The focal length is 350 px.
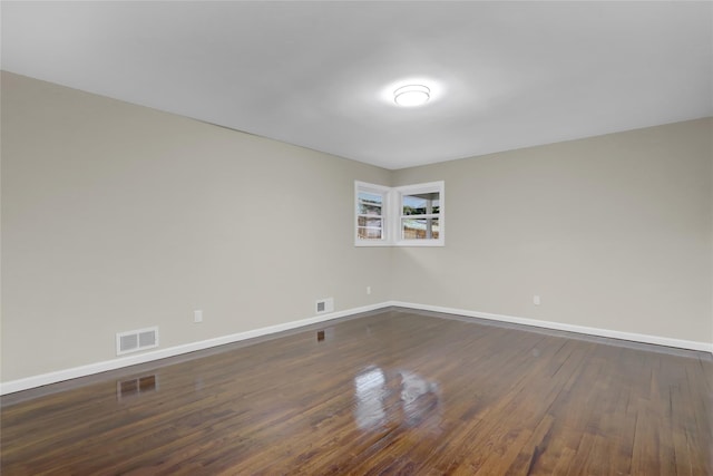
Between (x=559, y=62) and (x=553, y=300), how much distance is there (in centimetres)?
328

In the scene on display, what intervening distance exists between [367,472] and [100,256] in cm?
296

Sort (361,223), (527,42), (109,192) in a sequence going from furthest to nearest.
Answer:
(361,223)
(109,192)
(527,42)

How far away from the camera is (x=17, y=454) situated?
6.41 feet

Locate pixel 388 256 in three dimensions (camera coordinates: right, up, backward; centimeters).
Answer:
(60, -35, -653)

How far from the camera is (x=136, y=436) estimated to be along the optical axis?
7.02ft

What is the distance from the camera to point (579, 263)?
4.57m

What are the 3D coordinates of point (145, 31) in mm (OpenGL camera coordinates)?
(-1363, 1331, -2250)

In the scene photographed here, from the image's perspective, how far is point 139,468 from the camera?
1.83m

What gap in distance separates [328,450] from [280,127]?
3.40m

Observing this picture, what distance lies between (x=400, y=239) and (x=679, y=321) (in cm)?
396

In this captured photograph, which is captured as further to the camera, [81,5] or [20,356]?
[20,356]

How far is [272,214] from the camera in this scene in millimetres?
4633

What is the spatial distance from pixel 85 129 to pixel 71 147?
0.66 ft

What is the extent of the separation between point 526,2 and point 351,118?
212cm

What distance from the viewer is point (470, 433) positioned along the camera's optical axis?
2.17 m

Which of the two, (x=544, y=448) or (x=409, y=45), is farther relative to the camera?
(x=409, y=45)

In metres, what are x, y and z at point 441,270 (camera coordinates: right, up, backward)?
(1.44, -0.55, -5.89)

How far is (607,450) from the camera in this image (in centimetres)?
199

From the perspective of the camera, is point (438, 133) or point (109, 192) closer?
point (109, 192)

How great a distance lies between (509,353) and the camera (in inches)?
146

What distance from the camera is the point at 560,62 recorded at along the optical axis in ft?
8.62

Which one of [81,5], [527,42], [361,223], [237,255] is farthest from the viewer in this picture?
[361,223]
